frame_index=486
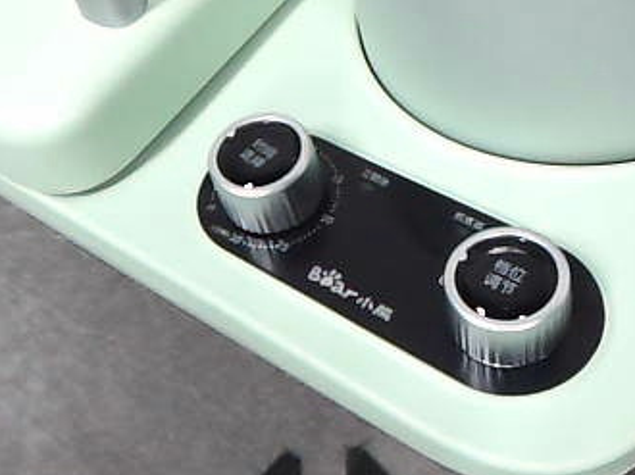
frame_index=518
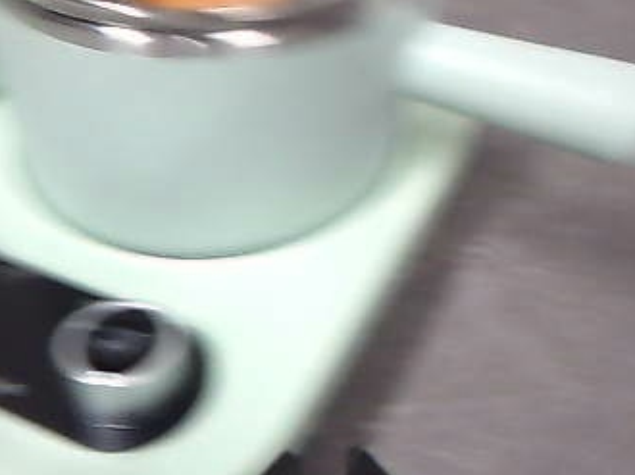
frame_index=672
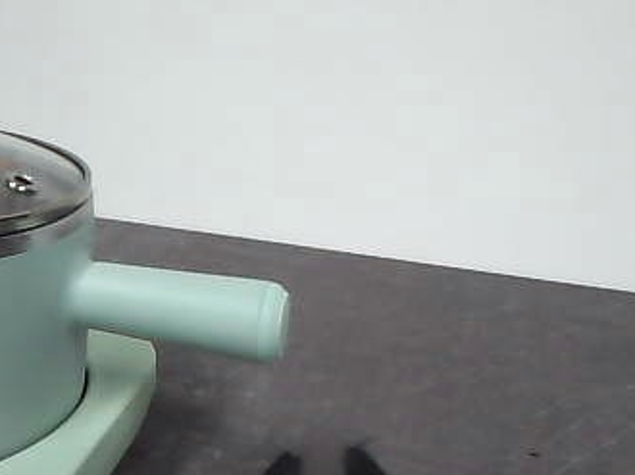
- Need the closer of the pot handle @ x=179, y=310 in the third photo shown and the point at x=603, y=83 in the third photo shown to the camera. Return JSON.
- {"value": "pot handle @ x=179, y=310 in the third photo shown"}
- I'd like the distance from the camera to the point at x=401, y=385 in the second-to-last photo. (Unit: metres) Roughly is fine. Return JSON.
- {"value_m": 0.33}
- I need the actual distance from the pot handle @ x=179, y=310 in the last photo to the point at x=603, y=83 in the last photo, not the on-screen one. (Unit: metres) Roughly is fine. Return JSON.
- {"value_m": 0.48}
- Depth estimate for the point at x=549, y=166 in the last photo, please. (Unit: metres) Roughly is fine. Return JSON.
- {"value_m": 0.71}
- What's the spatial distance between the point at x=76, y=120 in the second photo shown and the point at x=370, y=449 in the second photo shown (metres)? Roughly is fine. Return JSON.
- {"value_m": 0.15}
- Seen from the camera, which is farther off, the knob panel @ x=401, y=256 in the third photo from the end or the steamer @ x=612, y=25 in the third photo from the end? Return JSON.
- {"value": "knob panel"}
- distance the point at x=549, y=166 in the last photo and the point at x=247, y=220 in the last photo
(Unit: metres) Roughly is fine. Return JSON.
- {"value_m": 0.26}
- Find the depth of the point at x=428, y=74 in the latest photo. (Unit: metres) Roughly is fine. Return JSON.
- {"value_m": 0.71}
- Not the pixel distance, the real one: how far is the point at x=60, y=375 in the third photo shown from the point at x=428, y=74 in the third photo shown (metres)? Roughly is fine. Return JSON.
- {"value_m": 0.46}
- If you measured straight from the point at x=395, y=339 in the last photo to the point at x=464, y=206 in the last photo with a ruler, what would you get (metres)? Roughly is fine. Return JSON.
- {"value_m": 0.19}
